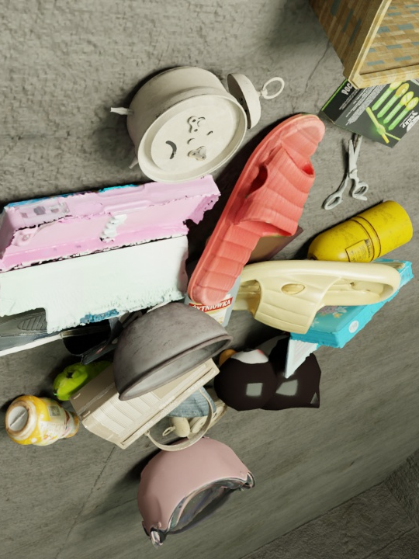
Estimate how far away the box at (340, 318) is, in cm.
111.8
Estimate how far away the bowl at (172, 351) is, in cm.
80.8
